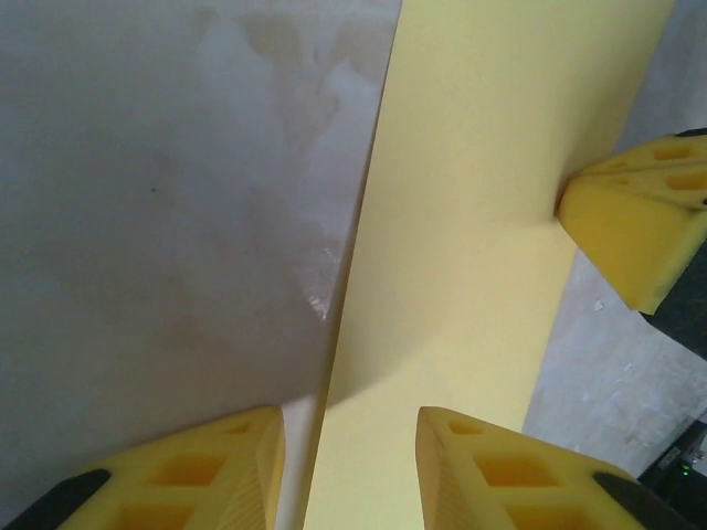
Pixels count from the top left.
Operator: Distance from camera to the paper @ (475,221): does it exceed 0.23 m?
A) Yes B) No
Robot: B) No
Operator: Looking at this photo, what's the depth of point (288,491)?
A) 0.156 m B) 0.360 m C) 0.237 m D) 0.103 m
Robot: D) 0.103 m
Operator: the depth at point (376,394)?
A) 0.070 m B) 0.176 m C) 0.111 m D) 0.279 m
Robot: C) 0.111 m
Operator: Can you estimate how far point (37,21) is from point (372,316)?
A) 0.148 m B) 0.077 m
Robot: B) 0.077 m
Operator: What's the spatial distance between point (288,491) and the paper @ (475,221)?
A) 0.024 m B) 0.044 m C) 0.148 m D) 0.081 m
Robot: D) 0.081 m
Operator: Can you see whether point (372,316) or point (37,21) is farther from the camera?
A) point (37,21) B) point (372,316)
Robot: B) point (372,316)
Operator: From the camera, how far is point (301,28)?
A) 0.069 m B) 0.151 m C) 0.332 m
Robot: A) 0.069 m
